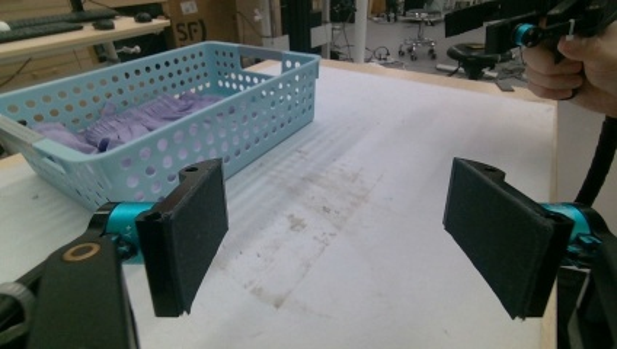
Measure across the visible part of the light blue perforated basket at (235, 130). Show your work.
Real span ≈ 31.0 cm
Opposite edges: (28, 160), (314, 86)
Span in pixels = √((314 - 28)² + (160 - 86)²) = 295 px
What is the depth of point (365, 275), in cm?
22.3
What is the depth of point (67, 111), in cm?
35.3
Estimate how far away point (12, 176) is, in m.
0.339
